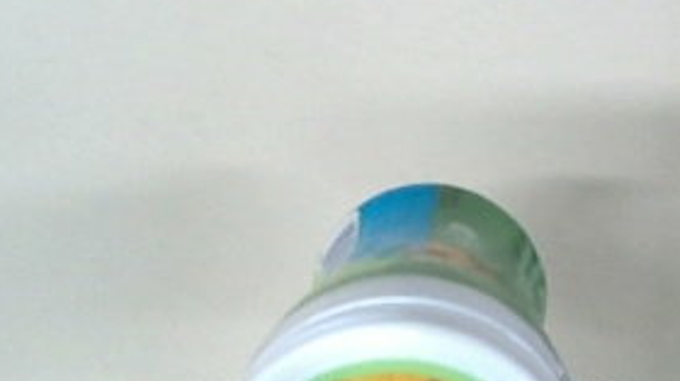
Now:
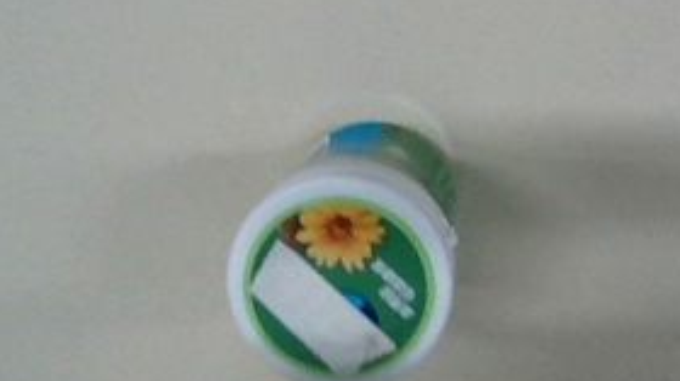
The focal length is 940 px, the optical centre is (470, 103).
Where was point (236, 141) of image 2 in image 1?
[55, 233]
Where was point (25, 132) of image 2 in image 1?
out of view
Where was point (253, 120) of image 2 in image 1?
[70, 213]
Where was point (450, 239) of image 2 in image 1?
moved
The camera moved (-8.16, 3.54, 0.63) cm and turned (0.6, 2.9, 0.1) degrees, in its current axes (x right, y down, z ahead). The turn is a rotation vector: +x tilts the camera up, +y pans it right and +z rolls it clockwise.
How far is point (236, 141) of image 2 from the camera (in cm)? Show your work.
Match in image 1: (55, 233)
Lens distortion: small
Without the rotation = (55, 233) rotated by (-0.6, -2.9, -0.1) degrees = (-4, 247)
Parallax in x = -4 − 236 = -240 px
Pixels from centre = -4 − 470 = -474 px
Depth = (focal length × move right − pixels from centre × move ahead) / parallax = (940 × (-8.16) − (-474) × 0.63) / (-240) = (-7670.4 − (-298.62)) / (-240) = -7371.78 / (-240) = 30.7 cm
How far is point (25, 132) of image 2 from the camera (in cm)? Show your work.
Match in image 1: out of view, so can't triangulate
Depth by eye ≈ 30.3 cm
